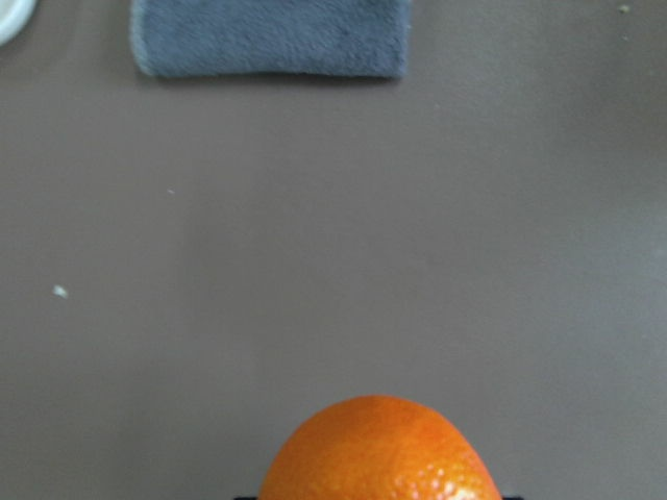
Relative to the camera, pixel column 576, row 444 sits at a depth of 20.9 cm.
The range from the camera to pixel column 475, row 272 is 21.6 cm.
Along the camera's viewing axis, pixel column 129, row 386 is 22.6 cm out.
Straight-line distance, pixel column 475, row 272 to pixel column 329, row 384: 8.3 cm.
Seen from the camera, pixel column 361, row 43 lies at a depth of 22.0 cm.
The z-distance from the camera to pixel column 542, row 456 is 20.9 cm.
From the look of it, pixel column 329, row 384 is 21.9 cm from the camera.
Pixel column 301, row 372 sits 22.0 cm from the camera.
